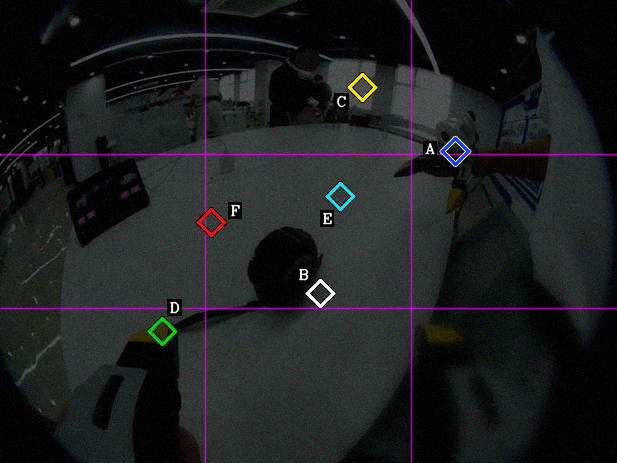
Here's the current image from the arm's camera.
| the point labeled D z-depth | 3.0 inches |
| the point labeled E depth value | 19.1 inches |
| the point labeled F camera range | 14.4 inches |
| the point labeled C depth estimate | 169.7 inches |
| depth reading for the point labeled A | 11.0 inches |
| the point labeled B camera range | 10.3 inches |
